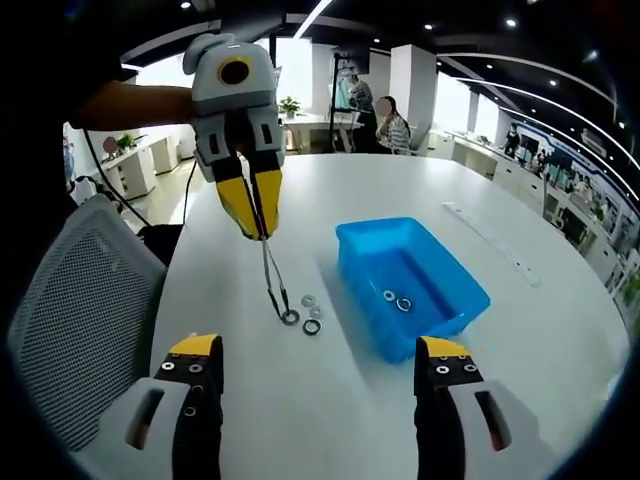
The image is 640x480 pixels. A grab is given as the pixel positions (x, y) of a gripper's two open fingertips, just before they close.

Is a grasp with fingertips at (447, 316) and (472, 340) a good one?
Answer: Yes

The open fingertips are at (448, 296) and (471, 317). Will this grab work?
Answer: No

